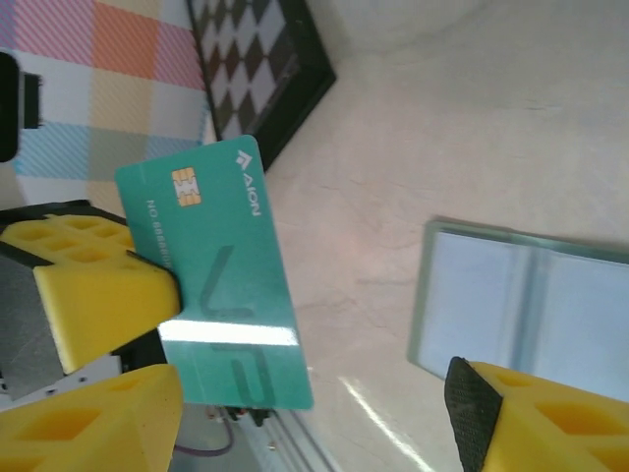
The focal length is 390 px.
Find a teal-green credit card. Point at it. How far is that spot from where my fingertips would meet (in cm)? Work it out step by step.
Where the fingertips would meet: pixel (316, 383), depth ≈ 9.3 cm
Teal-green credit card: pixel (220, 285), depth ≈ 12.0 cm
Ahead = object depth - fingertip depth = 12.0 - 9.3 = 2.7 cm
Right of the fingertips ≈ -2.9 cm
Down from the fingertips ≈ -2.0 cm
Total distance = √(ahead² + right² + down²) = √(2.7² + (-2.9)² + (-2.0)²) = 4.4 cm
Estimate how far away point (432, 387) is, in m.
0.271
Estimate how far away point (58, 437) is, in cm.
7.1
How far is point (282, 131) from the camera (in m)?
0.406
